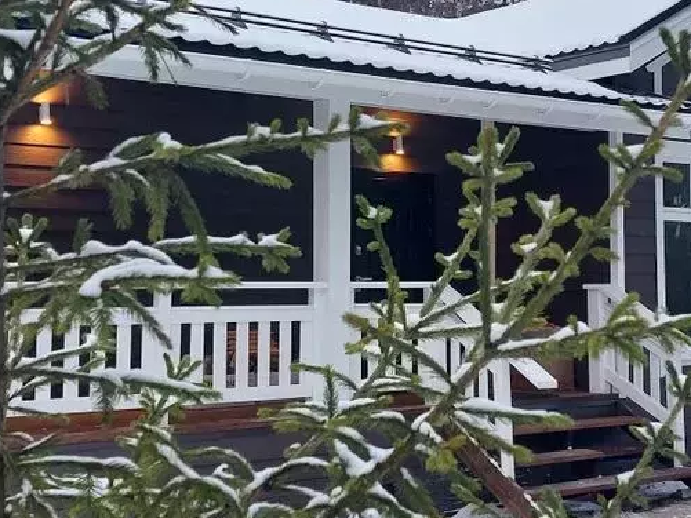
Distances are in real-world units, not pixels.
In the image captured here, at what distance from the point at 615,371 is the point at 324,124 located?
3170mm

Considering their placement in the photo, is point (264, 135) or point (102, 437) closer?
point (264, 135)

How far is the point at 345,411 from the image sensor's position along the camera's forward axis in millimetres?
1905

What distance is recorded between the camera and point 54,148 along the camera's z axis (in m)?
7.59

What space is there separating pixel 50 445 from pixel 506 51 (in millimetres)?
8325

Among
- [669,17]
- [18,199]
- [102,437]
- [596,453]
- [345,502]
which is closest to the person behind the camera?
[345,502]

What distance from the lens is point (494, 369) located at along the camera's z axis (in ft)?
22.4

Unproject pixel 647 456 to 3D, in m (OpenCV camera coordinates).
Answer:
(0.48, 0.32, 1.67)

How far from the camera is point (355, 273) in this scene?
9483 millimetres

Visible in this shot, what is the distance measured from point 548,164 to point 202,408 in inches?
165

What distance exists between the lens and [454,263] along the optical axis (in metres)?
2.22

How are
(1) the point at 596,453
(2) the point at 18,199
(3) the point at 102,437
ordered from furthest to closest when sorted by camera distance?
1. (1) the point at 596,453
2. (3) the point at 102,437
3. (2) the point at 18,199

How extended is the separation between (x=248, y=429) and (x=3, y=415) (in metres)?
4.47

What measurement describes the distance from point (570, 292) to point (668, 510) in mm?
2743

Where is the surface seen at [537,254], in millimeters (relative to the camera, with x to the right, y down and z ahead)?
(325, -8, 1773)

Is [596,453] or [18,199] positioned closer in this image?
[18,199]

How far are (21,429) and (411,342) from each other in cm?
351

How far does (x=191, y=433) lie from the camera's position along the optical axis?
621cm

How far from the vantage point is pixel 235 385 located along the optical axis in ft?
21.1

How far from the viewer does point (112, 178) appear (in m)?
2.04

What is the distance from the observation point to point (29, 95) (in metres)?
2.02

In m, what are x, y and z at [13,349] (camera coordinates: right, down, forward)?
(-0.72, 0.19, 2.43)
